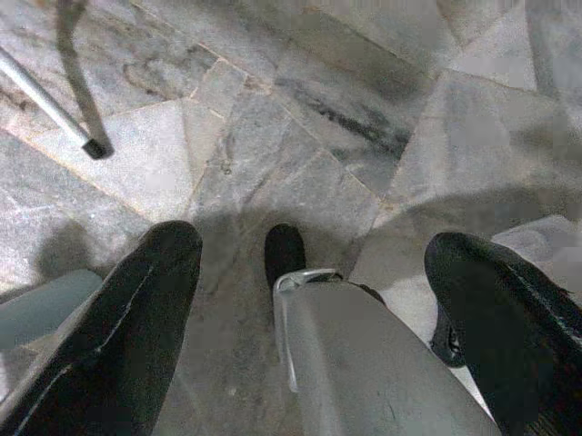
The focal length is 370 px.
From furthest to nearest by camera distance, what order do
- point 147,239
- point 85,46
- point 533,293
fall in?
point 85,46 → point 147,239 → point 533,293

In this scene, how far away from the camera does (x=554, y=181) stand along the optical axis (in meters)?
0.672

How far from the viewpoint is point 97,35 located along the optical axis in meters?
0.626

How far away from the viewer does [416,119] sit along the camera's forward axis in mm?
658

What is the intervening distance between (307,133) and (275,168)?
0.084 m

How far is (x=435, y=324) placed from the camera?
2.157ft

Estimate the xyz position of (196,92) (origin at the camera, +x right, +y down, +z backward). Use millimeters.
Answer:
(-165, -216, -636)

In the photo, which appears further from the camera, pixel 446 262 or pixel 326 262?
pixel 326 262

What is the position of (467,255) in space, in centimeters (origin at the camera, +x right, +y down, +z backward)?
(4.2, 0.9, -8.8)

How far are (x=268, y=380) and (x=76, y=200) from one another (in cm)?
45.4

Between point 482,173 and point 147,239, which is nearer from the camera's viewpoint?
point 147,239

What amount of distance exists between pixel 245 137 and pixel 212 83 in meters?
0.109

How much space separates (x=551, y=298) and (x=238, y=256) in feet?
1.972

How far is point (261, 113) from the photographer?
2.108 ft

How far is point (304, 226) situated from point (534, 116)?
1.533ft

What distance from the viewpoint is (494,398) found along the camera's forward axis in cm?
8.0

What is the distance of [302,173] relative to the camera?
649mm

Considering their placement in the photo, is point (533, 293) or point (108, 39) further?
point (108, 39)

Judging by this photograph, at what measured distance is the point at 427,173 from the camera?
660mm

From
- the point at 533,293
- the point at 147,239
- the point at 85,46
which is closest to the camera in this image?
the point at 533,293

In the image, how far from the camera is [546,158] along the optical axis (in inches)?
26.42

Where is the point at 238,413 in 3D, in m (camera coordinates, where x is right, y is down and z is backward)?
(-0.094, 0.345, -0.647)

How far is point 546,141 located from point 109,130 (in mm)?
778
